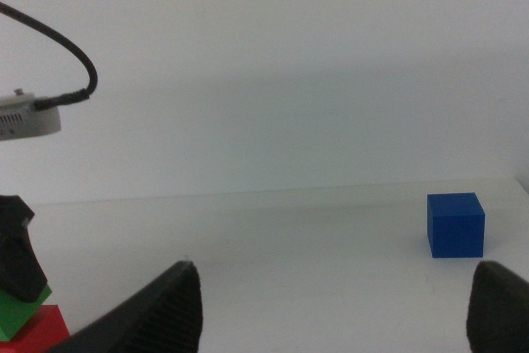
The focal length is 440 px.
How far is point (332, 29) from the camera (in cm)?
57.9
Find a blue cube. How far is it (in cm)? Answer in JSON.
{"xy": [455, 225], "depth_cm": 44.6}
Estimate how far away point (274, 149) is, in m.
0.651
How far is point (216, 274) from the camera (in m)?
0.474
